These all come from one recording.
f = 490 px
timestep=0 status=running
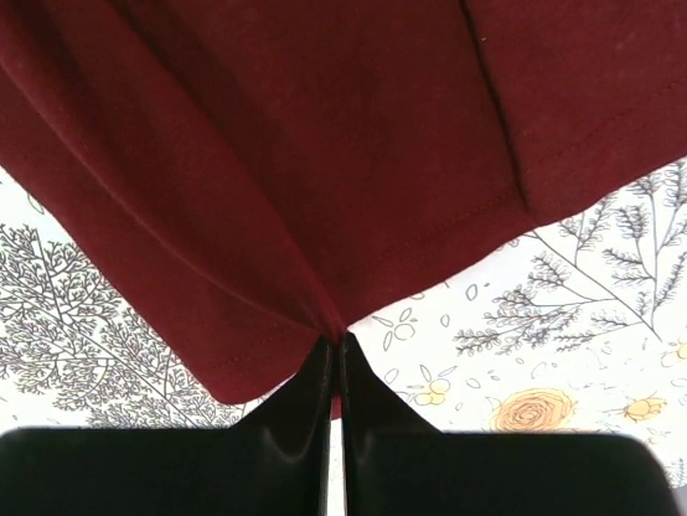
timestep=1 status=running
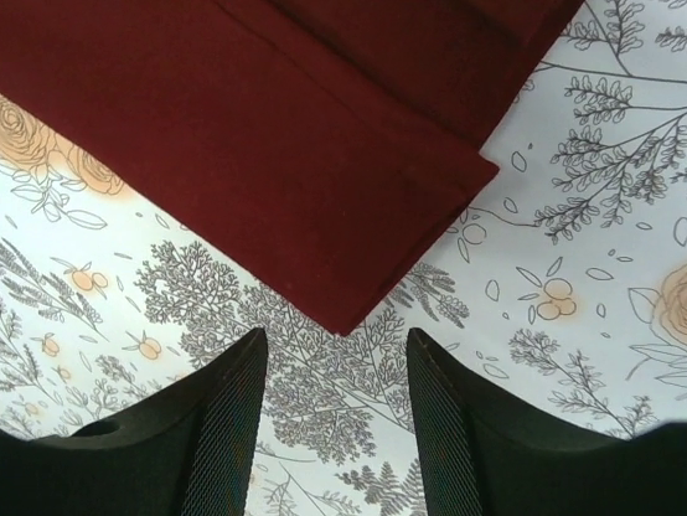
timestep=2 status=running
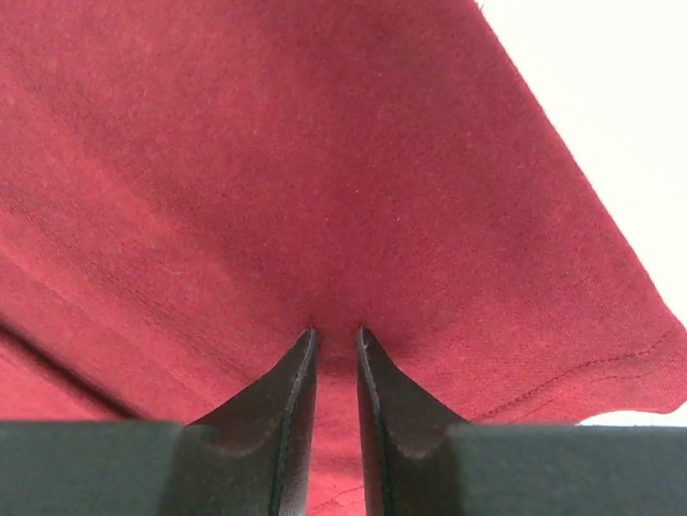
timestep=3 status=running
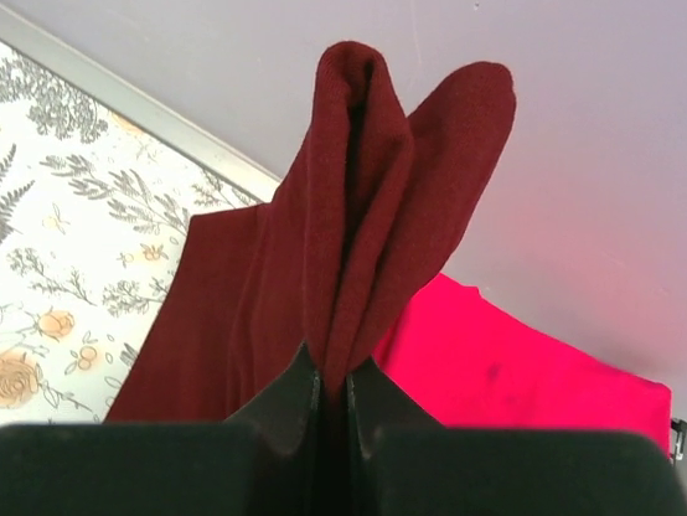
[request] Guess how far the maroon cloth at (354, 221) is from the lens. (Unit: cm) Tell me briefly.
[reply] Looks like 11.3 centimetres.
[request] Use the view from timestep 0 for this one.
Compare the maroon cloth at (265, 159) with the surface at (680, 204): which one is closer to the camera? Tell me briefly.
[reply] the maroon cloth at (265, 159)
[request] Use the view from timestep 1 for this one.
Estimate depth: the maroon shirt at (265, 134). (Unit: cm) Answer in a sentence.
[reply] The depth is 17.5 centimetres.
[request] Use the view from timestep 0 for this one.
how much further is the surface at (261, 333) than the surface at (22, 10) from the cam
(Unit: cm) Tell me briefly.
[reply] Just about 5.0 centimetres.
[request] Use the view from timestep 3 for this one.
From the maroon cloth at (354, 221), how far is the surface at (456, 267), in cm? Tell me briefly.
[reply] Around 26.7 centimetres.
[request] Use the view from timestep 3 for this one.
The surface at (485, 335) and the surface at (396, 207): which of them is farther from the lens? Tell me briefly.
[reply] Probably the surface at (485, 335).
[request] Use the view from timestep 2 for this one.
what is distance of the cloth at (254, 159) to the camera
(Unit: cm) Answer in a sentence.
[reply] The depth is 11.9 centimetres.
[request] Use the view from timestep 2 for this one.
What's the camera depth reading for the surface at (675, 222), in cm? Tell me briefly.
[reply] 12.5 centimetres, roughly.
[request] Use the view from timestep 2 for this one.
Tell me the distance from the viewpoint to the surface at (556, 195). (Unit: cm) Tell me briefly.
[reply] Looks like 11.8 centimetres.
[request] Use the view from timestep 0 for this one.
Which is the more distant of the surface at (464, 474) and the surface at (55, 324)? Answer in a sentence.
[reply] The surface at (55, 324) is more distant.
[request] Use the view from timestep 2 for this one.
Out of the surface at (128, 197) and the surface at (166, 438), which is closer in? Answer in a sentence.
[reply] The surface at (166, 438) is nearer.
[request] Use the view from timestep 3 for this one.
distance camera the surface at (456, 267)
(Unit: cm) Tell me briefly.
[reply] Depth: 36.7 centimetres.
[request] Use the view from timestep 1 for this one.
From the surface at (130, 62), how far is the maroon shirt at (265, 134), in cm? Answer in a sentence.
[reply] I'd say 5.8 centimetres.
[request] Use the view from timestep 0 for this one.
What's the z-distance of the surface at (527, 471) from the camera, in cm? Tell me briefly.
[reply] Around 3.2 centimetres.
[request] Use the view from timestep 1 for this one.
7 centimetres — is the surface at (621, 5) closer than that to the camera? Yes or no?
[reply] No.
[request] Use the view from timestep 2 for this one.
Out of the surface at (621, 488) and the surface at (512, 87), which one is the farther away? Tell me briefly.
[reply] Looks like the surface at (512, 87).
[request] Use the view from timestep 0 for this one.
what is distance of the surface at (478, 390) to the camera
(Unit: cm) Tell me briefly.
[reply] 20.7 centimetres or so.
